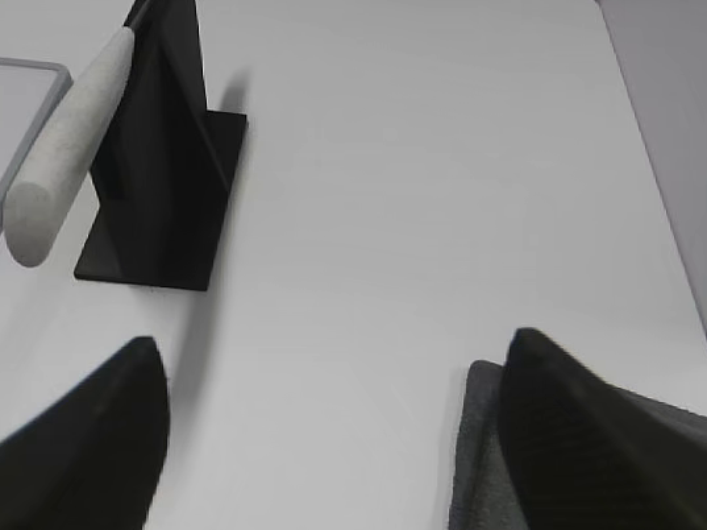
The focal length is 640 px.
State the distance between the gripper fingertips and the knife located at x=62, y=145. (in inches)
7.0
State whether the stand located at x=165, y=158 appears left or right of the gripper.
left
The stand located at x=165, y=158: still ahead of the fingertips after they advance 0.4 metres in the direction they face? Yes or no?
no
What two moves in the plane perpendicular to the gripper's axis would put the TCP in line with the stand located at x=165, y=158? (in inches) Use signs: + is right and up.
-3.7, -1.3
